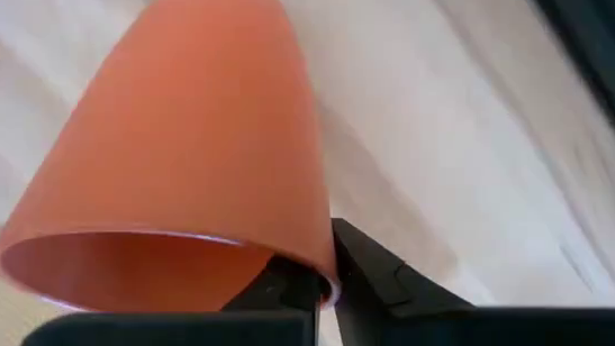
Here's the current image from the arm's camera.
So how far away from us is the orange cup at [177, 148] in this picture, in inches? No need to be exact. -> Approximately 3 in
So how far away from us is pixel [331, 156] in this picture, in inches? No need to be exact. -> Approximately 7 in
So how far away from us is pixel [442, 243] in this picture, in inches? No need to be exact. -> Approximately 8 in
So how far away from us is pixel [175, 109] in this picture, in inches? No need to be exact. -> Approximately 3 in
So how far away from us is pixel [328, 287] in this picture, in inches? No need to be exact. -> Approximately 3 in
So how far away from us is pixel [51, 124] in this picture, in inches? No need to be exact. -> Approximately 7 in
